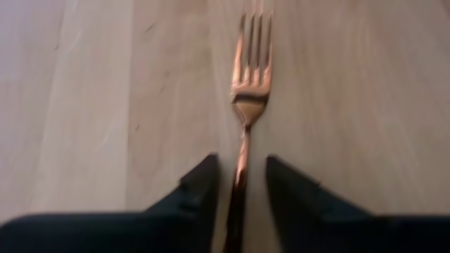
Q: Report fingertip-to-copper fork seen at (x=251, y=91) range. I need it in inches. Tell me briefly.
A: approx 1.5 inches
